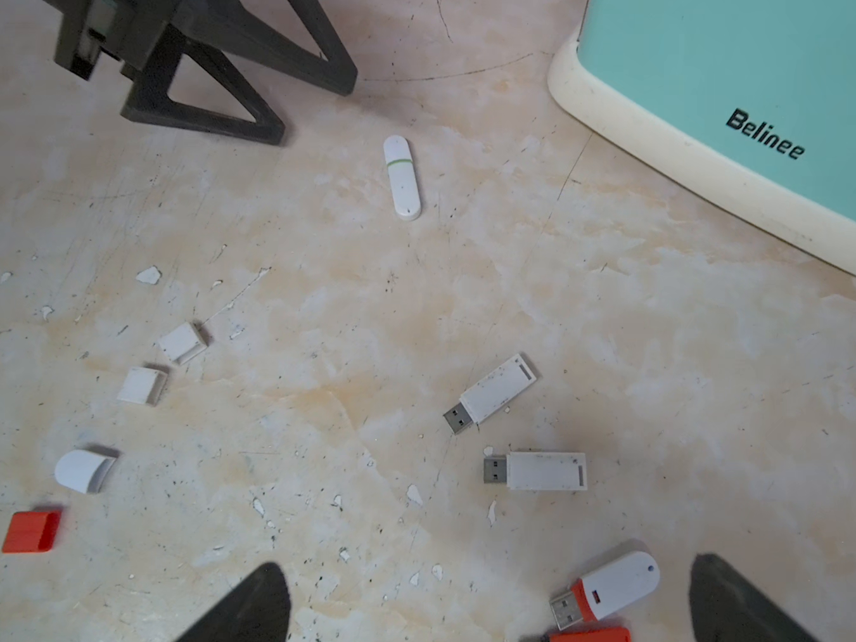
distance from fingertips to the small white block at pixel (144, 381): 0.227 meters
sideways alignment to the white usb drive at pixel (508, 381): Right by 0.010 meters
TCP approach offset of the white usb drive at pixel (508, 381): 0.142 meters
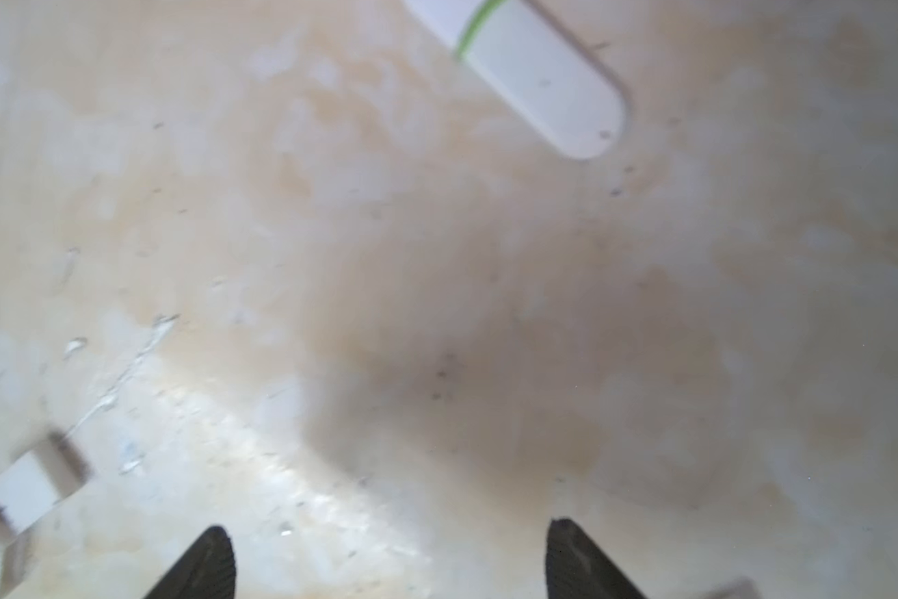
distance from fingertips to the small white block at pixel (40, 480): 0.099 meters
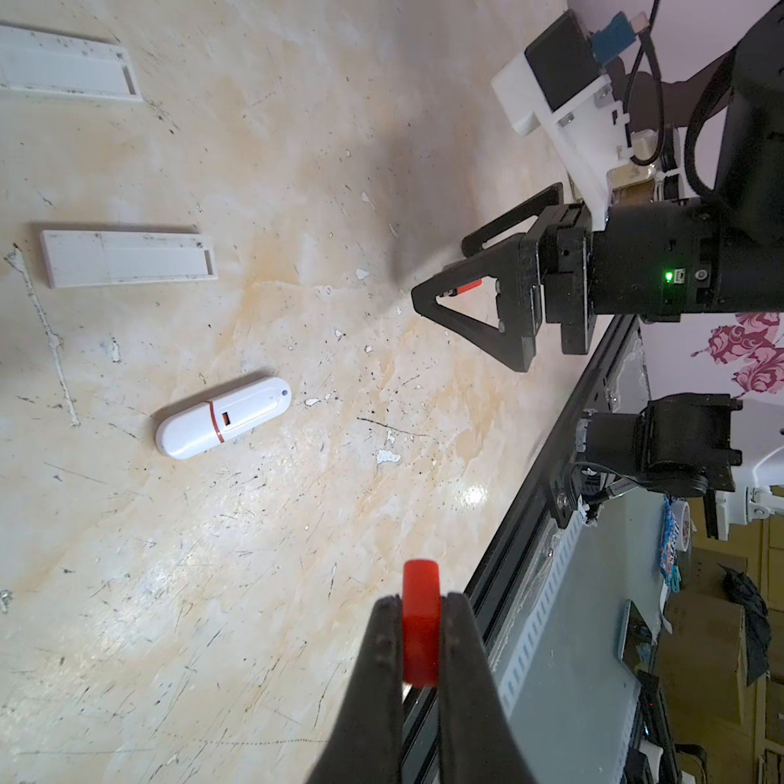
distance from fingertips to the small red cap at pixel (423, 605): 0.009 meters
